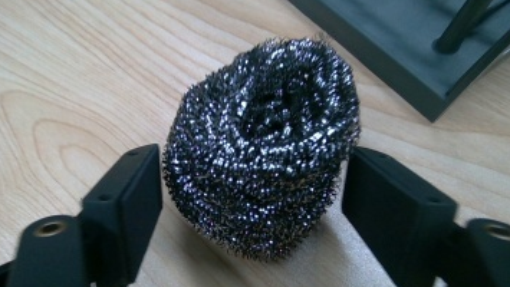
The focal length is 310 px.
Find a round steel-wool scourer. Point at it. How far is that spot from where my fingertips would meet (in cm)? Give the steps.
Where the fingertips would meet: at (252, 174), depth ≈ 11.2 cm
Round steel-wool scourer: at (263, 137), depth ≈ 7.4 cm
Forward = object depth − fingertip depth = 7.4 − 11.2 = -3.8 cm
Right of the fingertips ≈ 0.0 cm
Down from the fingertips ≈ -1.1 cm
Straight-line distance = √(forward² + right² + down²) = √((-3.8)² + 0.0² + (-1.1)²) = 4.0 cm
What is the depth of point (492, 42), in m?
0.12
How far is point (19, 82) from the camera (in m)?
0.16
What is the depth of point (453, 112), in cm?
13.4
